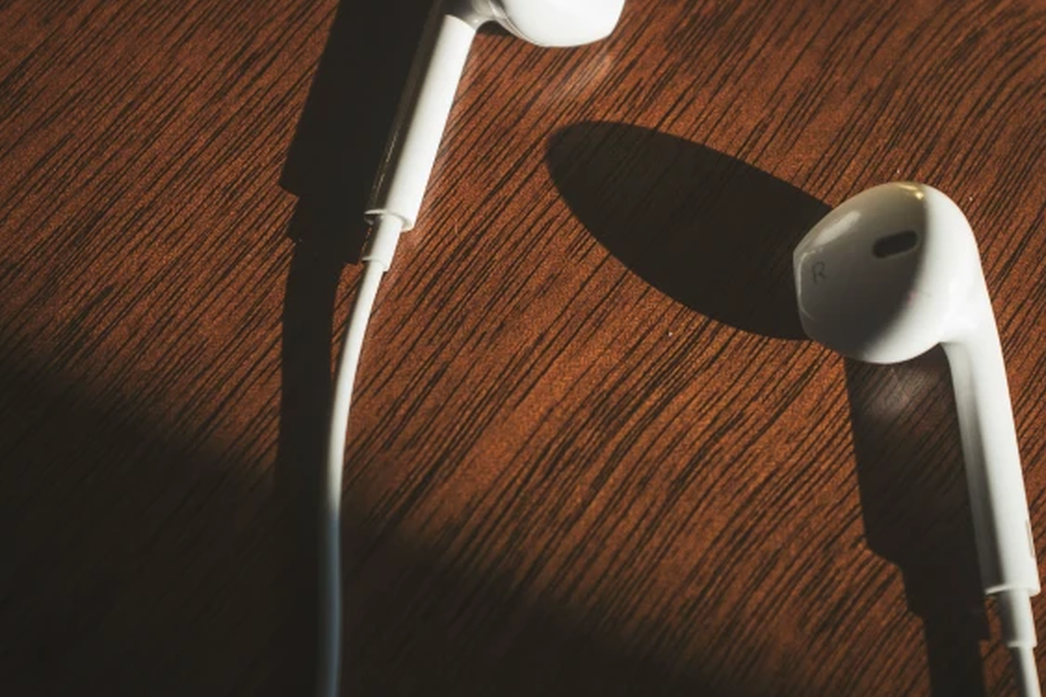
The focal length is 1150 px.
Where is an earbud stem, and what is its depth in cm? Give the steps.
Pixel: (993, 458)
Endpoints: (981, 287), (1011, 588)
Size in the image = √((1011 − 981)² + (588 − 287)²) = 302 px
Real size ≈ 2.6 cm
Depth = focal length × real size ÷ size in the image = 1150 × 2.6 ÷ 302 = 9.9 cm
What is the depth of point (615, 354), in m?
0.107
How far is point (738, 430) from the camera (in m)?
0.106
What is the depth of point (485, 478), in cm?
10.3
